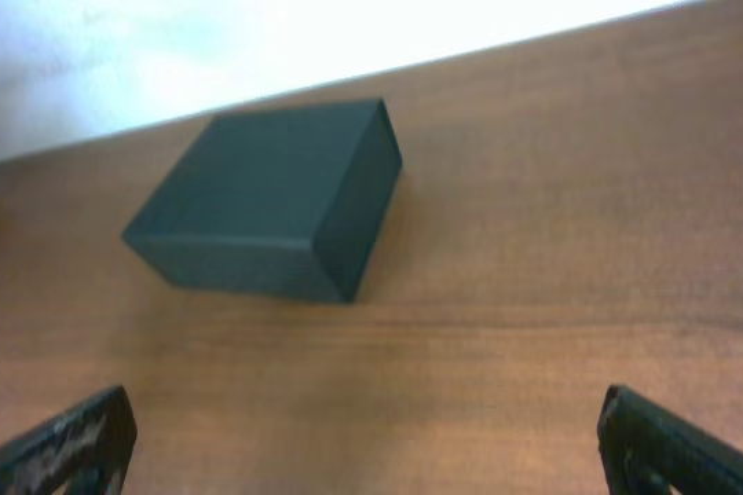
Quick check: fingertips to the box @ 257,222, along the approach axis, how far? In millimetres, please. 256 millimeters in the pointing direction.
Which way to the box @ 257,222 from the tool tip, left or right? Left for the box @ 257,222.
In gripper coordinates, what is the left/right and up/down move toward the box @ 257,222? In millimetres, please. Shift 91 millimeters to the left and 58 millimeters down.
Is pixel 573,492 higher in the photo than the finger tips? No.
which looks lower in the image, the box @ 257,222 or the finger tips The finger tips are lower in the image.
